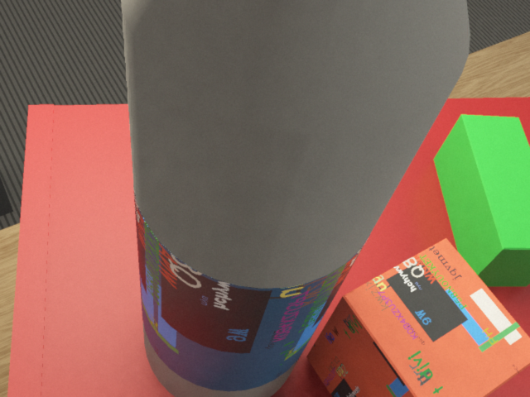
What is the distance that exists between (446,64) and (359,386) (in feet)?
0.660

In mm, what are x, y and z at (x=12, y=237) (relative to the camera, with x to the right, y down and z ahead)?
(-365, 57, 878)

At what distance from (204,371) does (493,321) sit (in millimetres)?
133

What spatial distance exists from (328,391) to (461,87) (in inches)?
38.46

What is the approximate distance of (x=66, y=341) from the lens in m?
0.329

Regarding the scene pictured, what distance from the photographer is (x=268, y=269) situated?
181 millimetres

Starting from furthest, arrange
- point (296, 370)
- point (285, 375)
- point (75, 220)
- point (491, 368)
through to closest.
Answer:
point (75, 220) → point (296, 370) → point (285, 375) → point (491, 368)

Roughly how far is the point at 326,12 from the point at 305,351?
0.260 metres

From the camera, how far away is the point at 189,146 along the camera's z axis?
0.145m

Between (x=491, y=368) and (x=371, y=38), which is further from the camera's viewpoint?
(x=491, y=368)

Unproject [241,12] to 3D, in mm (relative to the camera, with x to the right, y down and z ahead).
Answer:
(-5, -36, 119)

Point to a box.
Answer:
(489, 196)

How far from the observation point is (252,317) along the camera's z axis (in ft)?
0.694

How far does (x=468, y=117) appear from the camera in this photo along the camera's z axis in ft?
1.297

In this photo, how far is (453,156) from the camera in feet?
1.334

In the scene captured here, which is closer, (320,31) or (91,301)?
(320,31)

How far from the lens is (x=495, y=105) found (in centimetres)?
47.8

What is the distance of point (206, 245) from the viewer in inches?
6.96
